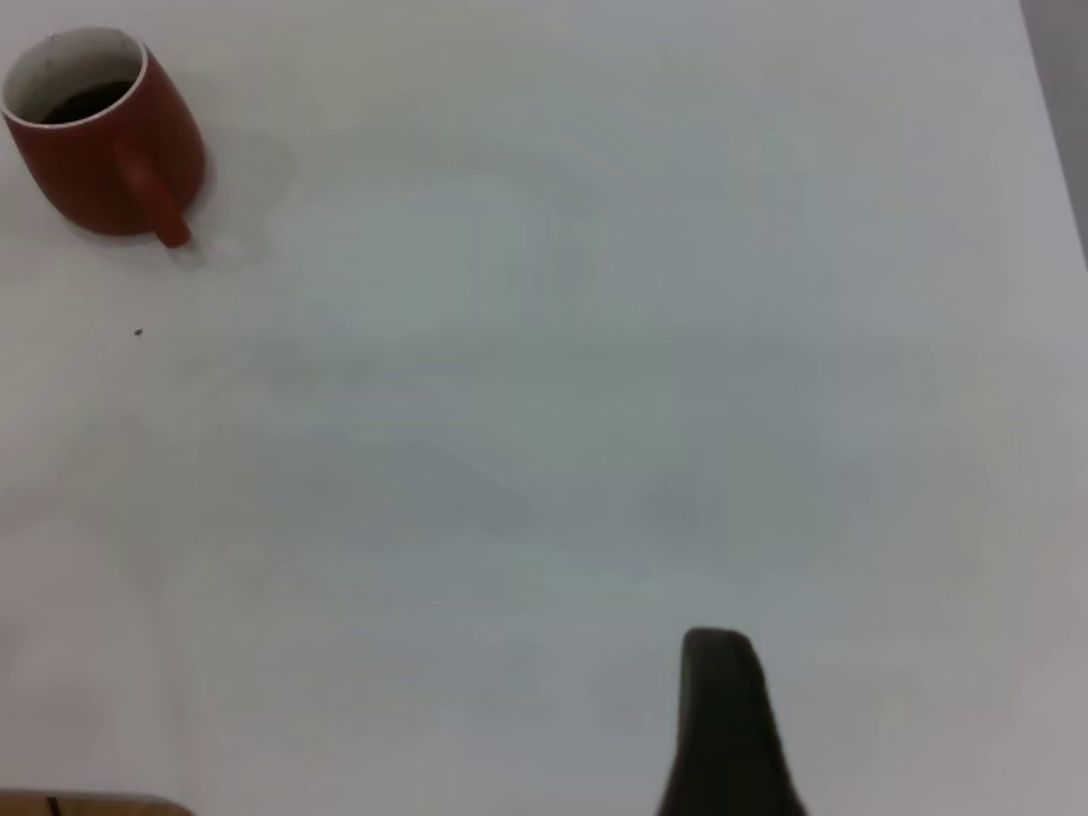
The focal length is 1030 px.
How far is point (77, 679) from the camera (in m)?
0.482
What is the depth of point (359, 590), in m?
0.499
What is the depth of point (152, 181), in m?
0.558
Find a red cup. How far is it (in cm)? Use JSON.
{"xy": [119, 169], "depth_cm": 55.4}
